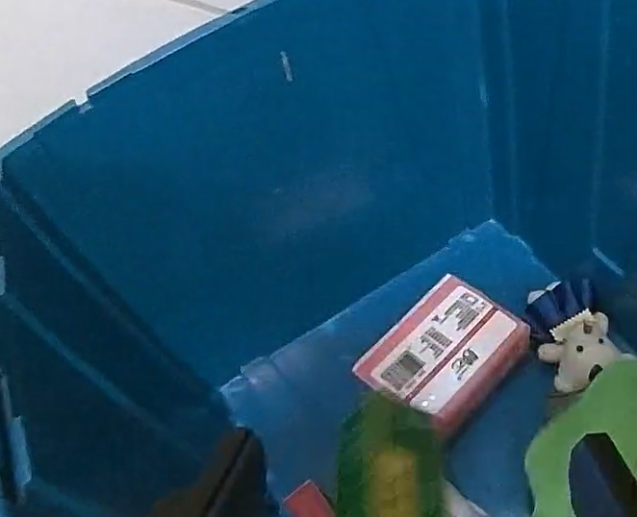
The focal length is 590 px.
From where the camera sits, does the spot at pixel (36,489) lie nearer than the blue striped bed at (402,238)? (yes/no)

Not in frame

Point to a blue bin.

(242,178)

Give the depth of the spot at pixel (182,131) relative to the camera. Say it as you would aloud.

Thirty-eight centimetres

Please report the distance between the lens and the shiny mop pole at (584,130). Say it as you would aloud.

Not in frame

